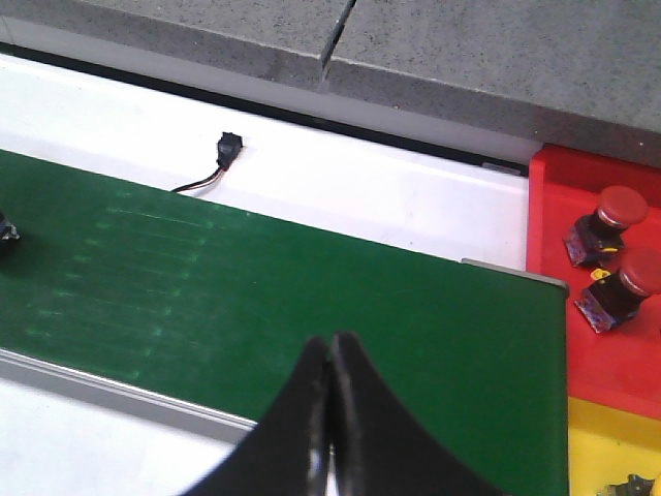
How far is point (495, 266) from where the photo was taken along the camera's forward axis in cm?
36.5

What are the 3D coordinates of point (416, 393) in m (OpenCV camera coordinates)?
(0.051, 0.095, 0.310)

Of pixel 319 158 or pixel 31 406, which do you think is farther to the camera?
pixel 319 158

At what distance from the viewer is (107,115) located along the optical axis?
53.3 cm

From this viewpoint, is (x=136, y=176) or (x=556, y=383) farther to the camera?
(x=136, y=176)

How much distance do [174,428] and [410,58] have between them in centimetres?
36.4

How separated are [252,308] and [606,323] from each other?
274 millimetres

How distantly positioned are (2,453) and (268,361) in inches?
7.55

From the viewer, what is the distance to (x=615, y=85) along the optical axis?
0.456m

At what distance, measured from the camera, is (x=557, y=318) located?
34.3 cm

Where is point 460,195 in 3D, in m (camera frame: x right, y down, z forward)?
(0.123, -0.040, 0.492)

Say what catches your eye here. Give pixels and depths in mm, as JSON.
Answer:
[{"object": "yellow plastic tray", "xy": [598, 454], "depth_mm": 355}, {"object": "red plastic tray", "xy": [554, 258], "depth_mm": 453}]

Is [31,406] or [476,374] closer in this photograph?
[476,374]

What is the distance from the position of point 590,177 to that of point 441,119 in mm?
153

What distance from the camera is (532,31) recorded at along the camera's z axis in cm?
49.8

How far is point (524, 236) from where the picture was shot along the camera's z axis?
0.467 m

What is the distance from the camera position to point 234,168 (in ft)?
1.637

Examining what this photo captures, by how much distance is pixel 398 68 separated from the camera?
45.4 centimetres
